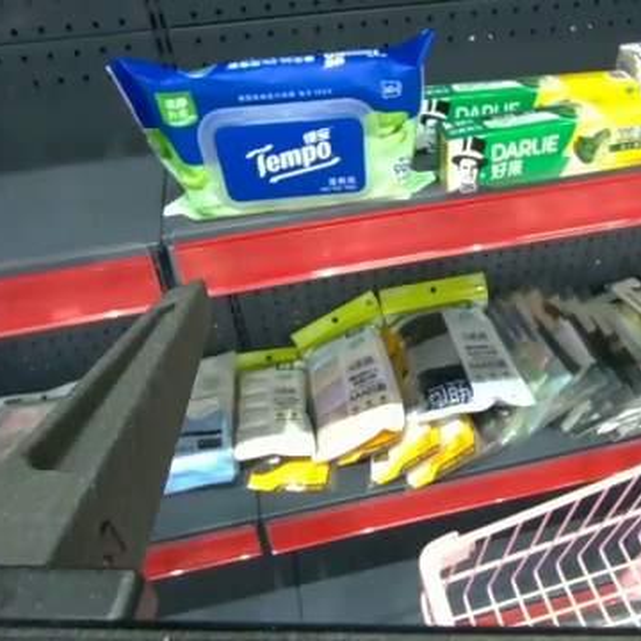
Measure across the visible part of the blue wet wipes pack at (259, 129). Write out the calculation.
True span ≈ 18.0 cm
Edge pixels: (147, 140), (419, 115)
Apparent span = √((419 - 147)² + (140 - 115)²) = 273 px
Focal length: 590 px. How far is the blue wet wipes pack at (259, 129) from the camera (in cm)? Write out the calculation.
Distance = focal length × true span / apparent span = 590 × 18.0 / 273 = 38.9 cm
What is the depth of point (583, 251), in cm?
92.2
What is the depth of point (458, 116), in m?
0.446
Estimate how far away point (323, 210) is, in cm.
42.6
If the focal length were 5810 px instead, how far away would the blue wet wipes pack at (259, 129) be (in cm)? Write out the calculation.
Distance = focal length × true span / apparent span = 5810 × 18.0 / 273 = 383.1 cm
